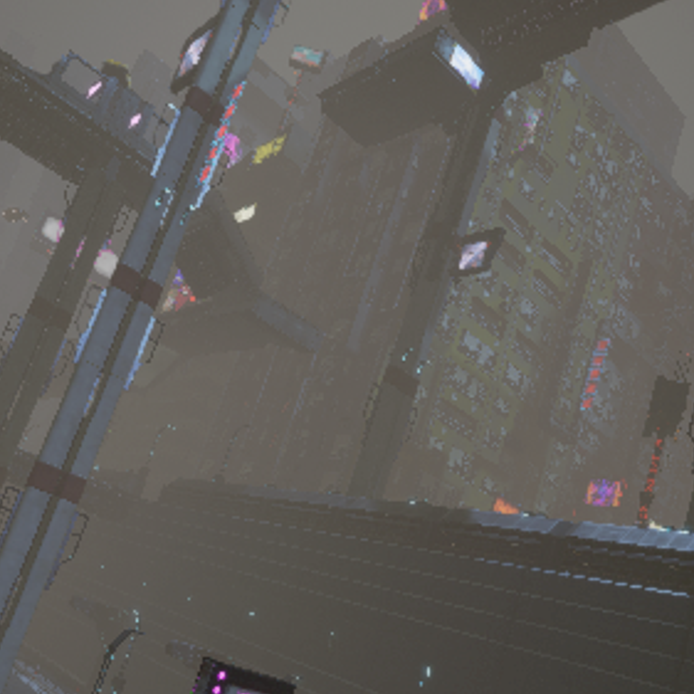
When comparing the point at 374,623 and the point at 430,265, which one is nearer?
the point at 374,623

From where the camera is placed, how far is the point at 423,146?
6835 cm

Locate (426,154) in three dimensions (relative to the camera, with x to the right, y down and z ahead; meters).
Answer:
(6.11, -15.02, 67.29)

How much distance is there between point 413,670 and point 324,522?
9.94 meters

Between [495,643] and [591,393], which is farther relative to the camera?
[591,393]

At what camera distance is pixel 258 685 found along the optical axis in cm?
1616

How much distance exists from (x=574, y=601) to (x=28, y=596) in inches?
809

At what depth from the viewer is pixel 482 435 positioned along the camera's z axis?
213 ft

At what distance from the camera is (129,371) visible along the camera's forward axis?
33.4 meters

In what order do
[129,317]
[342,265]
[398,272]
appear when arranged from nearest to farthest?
[129,317] < [398,272] < [342,265]

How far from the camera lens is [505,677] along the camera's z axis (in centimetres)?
2647

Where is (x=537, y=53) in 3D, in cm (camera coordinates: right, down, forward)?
(1016, -1561, 4679)

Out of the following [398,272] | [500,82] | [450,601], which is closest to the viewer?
[450,601]

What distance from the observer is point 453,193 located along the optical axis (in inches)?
1862

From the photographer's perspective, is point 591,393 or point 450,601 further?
point 591,393

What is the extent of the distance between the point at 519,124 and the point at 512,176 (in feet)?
13.7

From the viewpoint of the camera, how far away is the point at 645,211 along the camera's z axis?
83152 mm

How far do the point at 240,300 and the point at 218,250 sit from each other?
12.3ft

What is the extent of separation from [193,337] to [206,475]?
12.1 meters

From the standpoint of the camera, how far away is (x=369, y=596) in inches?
1277

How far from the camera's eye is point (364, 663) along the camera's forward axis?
102 ft

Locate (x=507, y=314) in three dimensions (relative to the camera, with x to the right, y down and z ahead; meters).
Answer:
(13.14, -2.22, 68.01)

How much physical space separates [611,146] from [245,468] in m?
46.2
